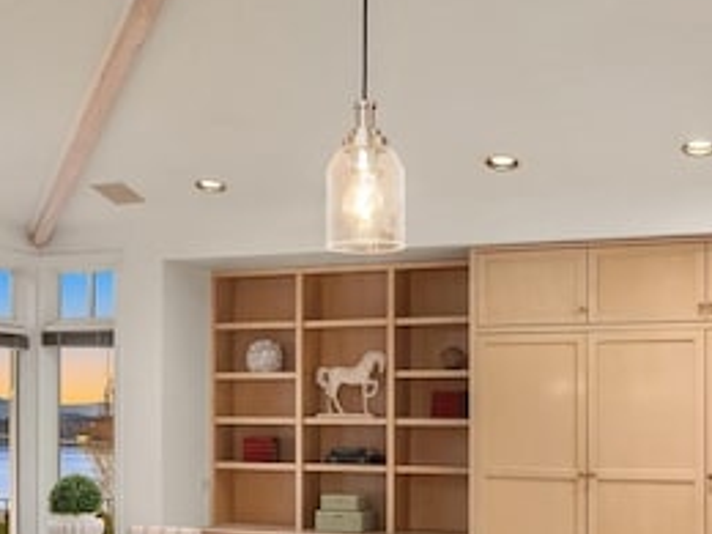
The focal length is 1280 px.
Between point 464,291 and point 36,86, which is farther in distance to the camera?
point 464,291

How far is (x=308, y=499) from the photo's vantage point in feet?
25.3

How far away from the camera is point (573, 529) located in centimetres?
662

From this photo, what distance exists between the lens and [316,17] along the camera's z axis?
19.2 ft

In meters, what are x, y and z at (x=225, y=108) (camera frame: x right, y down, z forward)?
(-0.66, -0.80, 6.53)

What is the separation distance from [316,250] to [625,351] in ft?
5.93

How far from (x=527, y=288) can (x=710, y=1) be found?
200cm

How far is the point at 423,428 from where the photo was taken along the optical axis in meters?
7.67

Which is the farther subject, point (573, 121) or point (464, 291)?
point (464, 291)

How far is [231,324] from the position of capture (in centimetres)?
797

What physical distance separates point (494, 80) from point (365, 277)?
2.14 meters

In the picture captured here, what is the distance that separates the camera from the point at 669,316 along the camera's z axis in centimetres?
656

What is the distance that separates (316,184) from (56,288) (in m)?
2.09

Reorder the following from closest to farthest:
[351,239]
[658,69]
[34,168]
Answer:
[351,239] → [658,69] → [34,168]

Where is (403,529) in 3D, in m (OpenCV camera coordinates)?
(0.29, 1.58, 7.58)

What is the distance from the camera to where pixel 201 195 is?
7.34m

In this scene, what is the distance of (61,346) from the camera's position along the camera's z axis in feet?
26.3

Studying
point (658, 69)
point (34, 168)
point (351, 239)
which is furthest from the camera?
point (34, 168)

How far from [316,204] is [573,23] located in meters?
2.07

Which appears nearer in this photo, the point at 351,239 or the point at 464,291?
the point at 351,239

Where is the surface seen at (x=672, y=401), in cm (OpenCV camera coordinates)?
(160, 68, 651)

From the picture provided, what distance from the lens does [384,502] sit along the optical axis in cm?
766

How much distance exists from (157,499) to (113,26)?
2.80m
